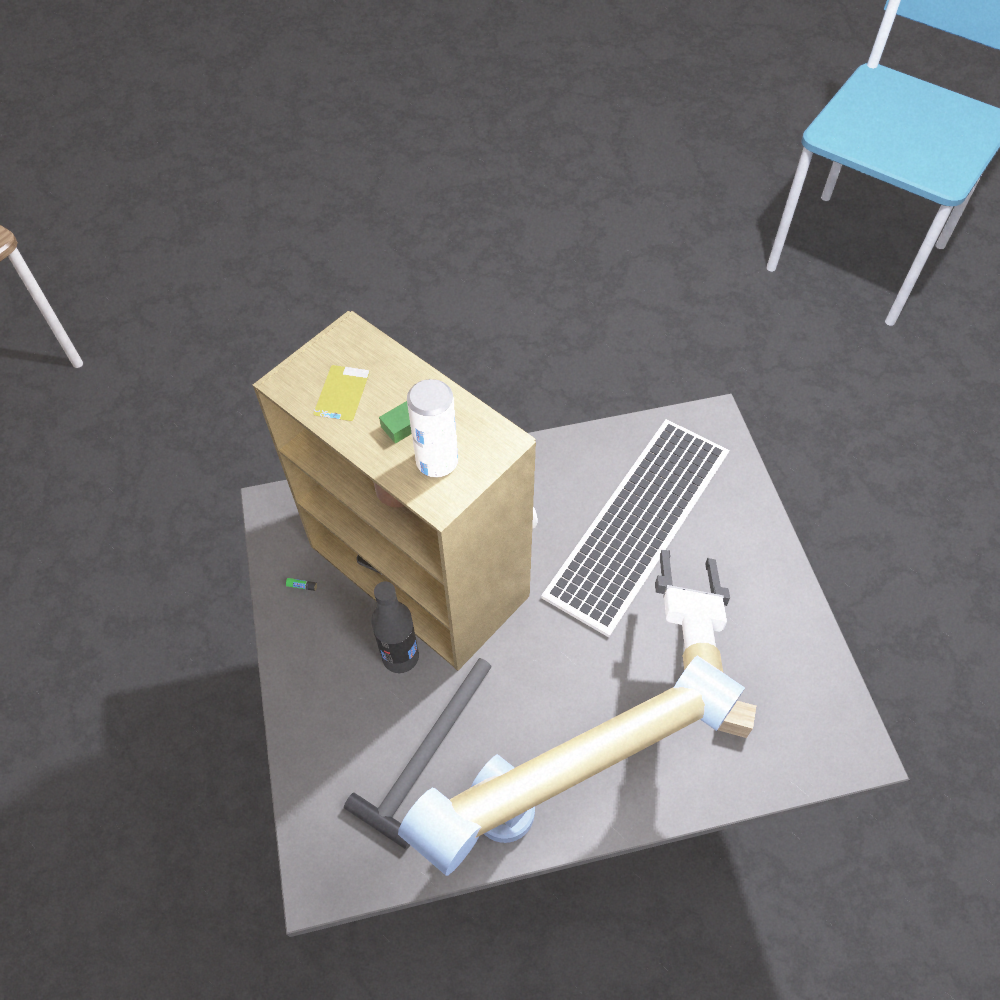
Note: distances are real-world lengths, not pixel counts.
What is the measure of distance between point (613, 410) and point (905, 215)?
4.030 ft

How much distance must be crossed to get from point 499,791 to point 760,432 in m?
1.68

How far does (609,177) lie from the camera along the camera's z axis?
3094 millimetres

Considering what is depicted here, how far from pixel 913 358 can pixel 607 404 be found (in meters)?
0.88

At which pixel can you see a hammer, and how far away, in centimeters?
(417,762), 141.5 centimeters

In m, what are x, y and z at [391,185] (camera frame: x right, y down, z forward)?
(-0.351, -1.018, 3.082)

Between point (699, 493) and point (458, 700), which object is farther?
point (699, 493)

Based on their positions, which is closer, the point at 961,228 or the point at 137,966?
the point at 137,966

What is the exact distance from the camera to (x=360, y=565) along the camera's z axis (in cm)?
161.3

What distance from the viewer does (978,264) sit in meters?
2.87

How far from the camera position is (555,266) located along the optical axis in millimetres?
2881

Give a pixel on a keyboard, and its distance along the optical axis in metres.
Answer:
(635, 528), 1.636 metres

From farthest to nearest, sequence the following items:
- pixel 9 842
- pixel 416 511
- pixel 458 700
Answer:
1. pixel 9 842
2. pixel 458 700
3. pixel 416 511

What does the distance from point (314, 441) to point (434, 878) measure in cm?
65.0

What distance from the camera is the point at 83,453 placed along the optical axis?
2.53m

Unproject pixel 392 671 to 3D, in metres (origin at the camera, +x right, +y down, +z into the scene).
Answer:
(-0.171, 0.273, 1.516)

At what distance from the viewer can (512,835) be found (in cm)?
135.1

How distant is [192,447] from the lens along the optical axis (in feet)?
8.32

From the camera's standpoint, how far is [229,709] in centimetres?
214.8
